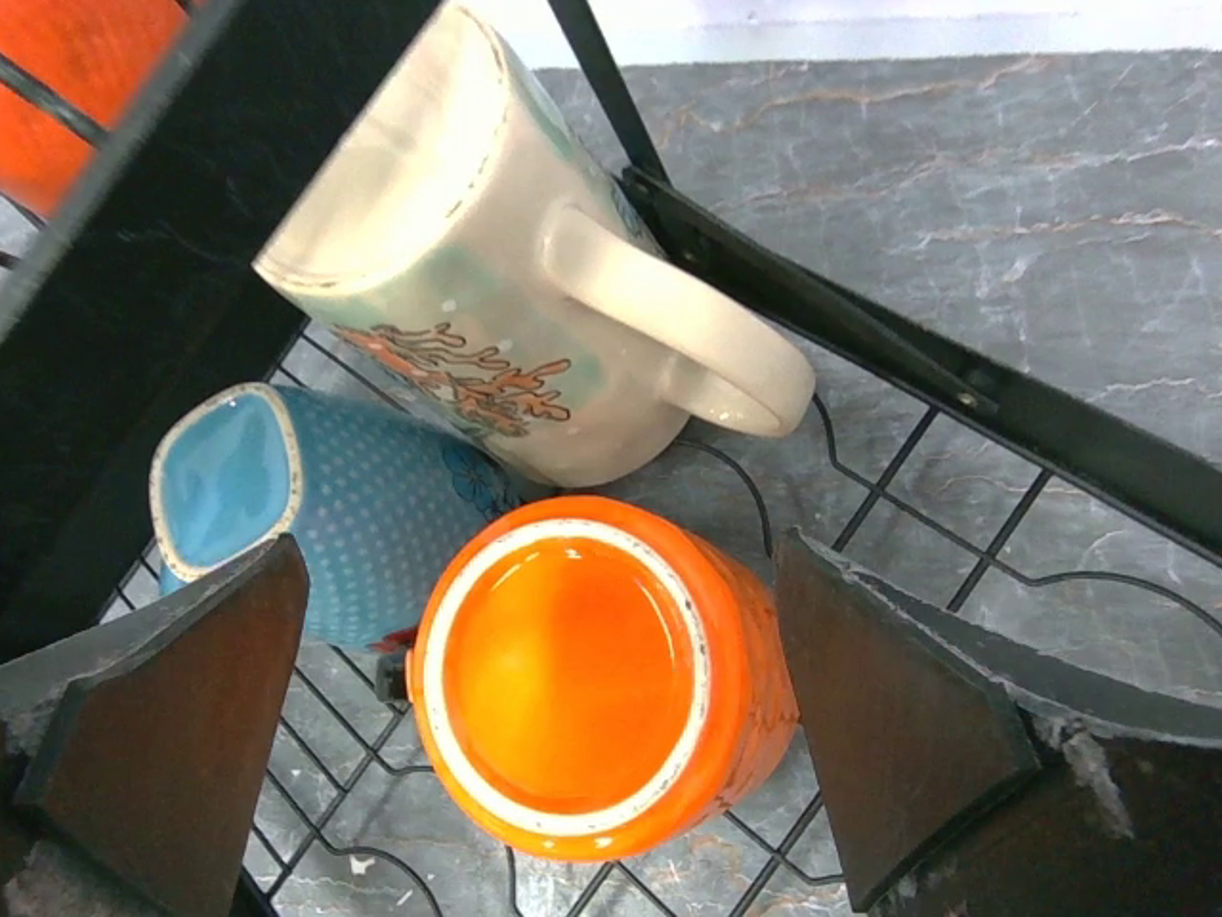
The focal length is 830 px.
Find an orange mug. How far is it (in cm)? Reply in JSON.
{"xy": [600, 669], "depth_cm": 18.6}
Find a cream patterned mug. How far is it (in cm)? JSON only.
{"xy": [485, 287], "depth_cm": 17.9}
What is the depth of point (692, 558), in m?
0.18
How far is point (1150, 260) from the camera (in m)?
0.26
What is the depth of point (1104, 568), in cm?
24.5
